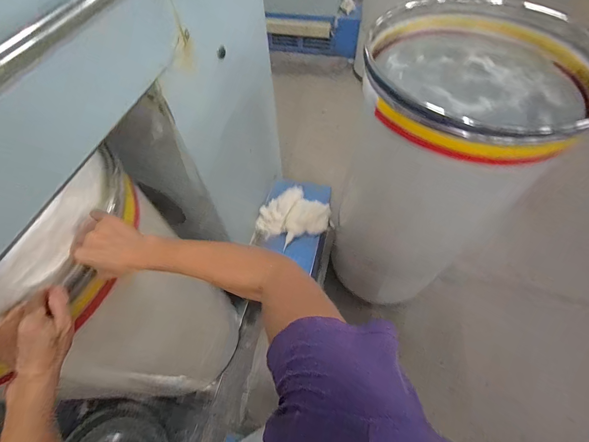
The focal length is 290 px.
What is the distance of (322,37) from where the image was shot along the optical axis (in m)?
2.447

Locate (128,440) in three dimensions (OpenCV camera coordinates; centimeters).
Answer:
(-64.7, 85.9, 111.7)

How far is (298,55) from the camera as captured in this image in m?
2.543

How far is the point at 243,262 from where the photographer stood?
0.374m

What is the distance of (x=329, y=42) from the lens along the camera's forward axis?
246.5cm

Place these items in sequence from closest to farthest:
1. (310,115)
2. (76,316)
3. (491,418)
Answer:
(76,316) < (491,418) < (310,115)

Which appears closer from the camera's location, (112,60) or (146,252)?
(146,252)

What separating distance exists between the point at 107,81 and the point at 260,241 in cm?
86.3

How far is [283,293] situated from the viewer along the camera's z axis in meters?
0.347

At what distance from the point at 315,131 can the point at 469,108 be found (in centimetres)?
153.7

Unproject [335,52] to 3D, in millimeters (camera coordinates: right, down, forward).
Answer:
(353, -1455, 2474)

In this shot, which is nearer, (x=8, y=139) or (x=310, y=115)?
(x=8, y=139)

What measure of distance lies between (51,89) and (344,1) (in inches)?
102.50

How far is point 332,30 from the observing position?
240.9cm

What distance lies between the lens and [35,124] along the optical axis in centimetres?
40.6

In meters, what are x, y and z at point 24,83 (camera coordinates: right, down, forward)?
(-0.353, -0.180, 0.374)

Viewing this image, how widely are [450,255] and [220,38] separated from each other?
1.121m

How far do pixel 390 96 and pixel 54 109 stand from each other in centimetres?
60.9

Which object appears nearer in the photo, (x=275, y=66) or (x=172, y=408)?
(x=172, y=408)

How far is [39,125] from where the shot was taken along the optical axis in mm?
412

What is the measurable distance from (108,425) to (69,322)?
1.158 m

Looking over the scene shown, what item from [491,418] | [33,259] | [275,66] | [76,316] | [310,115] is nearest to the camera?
[33,259]

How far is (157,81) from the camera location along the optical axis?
0.537 m
